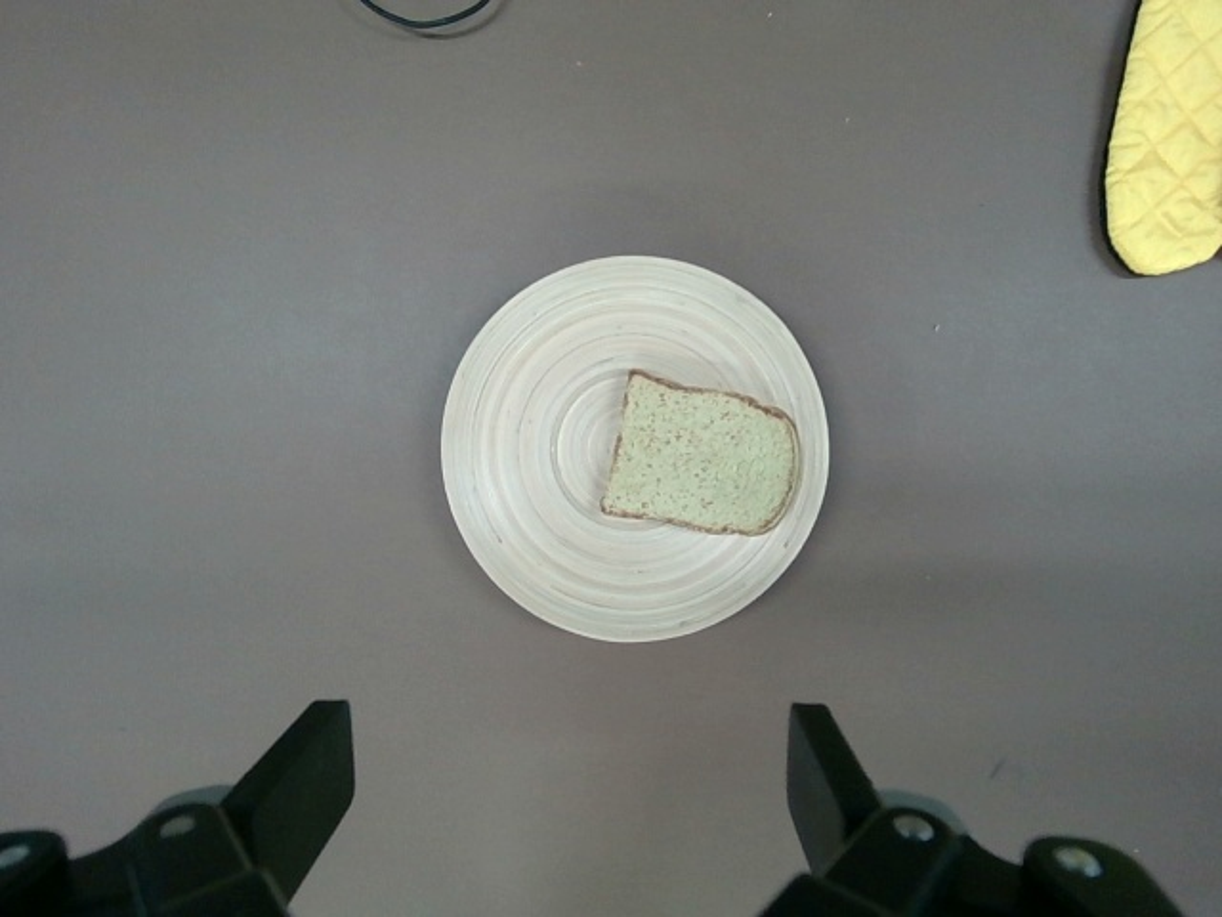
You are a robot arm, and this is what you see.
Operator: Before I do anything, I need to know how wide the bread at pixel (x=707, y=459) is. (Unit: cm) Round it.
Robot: My estimate is 14 centimeters.
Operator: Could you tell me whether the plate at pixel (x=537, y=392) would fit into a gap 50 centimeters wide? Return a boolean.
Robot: True
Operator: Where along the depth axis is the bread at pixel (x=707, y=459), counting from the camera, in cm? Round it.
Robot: About 58 centimeters.
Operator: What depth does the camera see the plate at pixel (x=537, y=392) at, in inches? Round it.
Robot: Maybe 24 inches.
